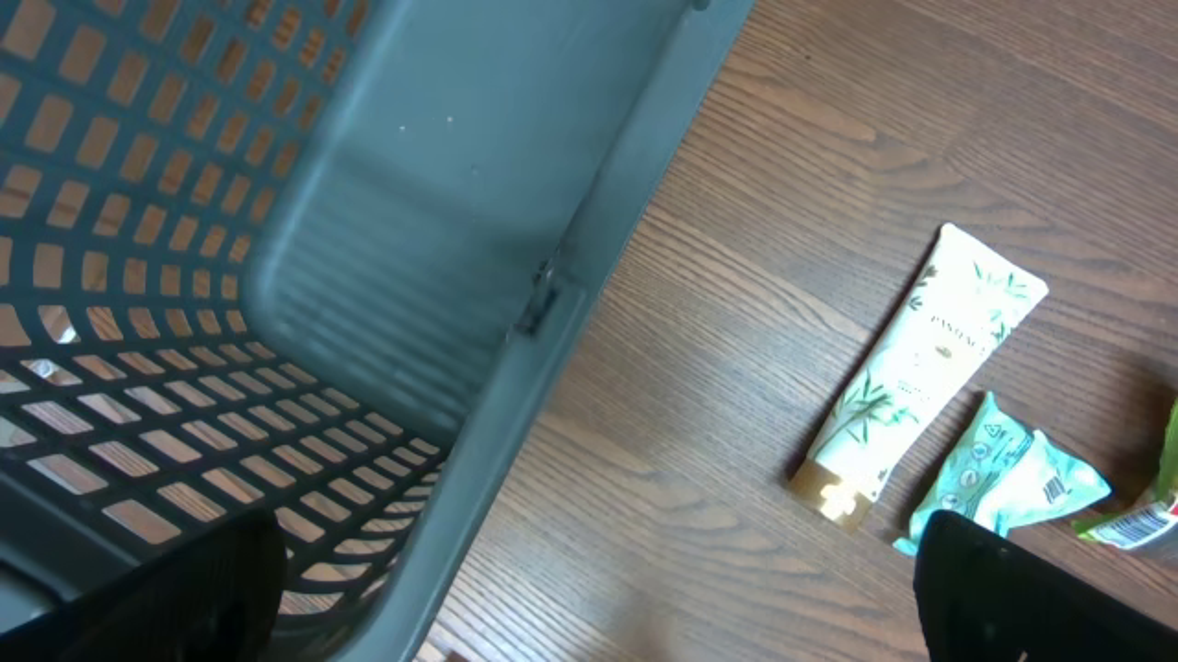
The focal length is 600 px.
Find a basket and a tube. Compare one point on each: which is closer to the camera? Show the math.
Basket: pixel (328, 182), depth ~ 46.4 cm
Tube: pixel (976, 295), depth ~ 39.0 cm
Compare the depths: 39.0 < 46.4
Closer to the camera: tube
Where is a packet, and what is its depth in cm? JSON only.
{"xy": [1013, 480], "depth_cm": 36.6}
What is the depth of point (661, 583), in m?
0.43
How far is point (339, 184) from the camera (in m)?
0.46
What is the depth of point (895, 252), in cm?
41.5
